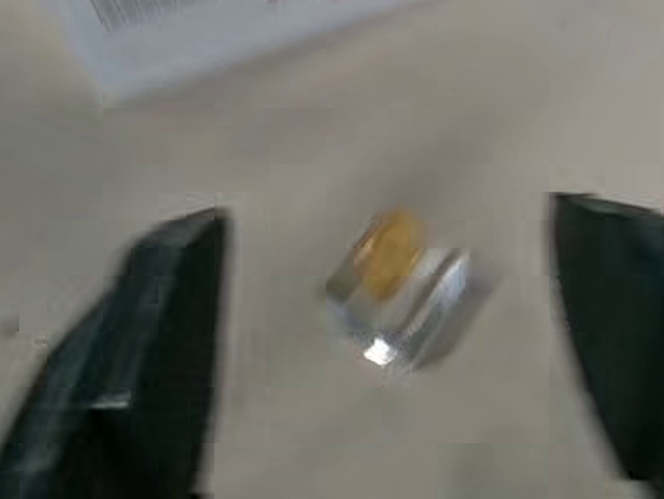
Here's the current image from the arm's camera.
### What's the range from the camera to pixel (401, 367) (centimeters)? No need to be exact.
I'd say 18 centimeters.

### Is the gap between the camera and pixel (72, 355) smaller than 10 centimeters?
Yes.

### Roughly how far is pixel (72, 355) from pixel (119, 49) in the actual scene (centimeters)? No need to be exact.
My estimate is 19 centimeters.

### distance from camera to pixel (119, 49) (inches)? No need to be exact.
Maybe 9 inches.

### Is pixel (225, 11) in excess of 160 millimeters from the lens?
Yes.

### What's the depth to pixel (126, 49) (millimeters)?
Close to 237 millimeters.

